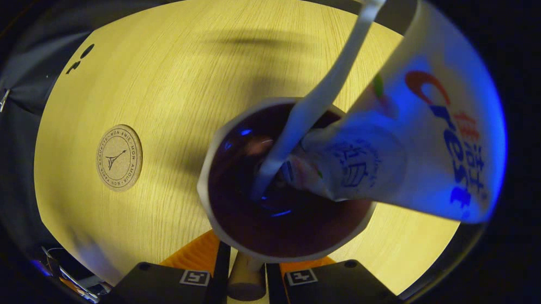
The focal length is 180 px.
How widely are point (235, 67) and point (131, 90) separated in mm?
146

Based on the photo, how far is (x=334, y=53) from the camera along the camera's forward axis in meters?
0.181

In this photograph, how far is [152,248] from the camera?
0.497 feet

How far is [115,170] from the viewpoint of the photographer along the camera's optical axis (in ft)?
0.507

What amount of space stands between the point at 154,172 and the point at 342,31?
1.103 ft

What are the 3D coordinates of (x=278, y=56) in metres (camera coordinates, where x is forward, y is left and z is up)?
(0.176, -0.014, 0.125)

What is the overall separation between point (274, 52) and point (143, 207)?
261mm

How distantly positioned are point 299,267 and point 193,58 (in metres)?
0.250

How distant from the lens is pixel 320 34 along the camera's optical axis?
7.16 inches

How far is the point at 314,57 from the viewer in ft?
0.585

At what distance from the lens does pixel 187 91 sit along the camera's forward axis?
0.551 ft

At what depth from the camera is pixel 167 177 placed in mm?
160

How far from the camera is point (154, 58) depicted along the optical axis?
168 mm

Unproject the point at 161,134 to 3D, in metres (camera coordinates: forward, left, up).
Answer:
(0.163, 0.118, 0.021)

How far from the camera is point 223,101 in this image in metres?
0.170

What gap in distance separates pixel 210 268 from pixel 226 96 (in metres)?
0.172

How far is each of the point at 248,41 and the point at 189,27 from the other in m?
0.106

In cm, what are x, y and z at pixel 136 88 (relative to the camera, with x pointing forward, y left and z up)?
(16.4, 17.2, 9.6)
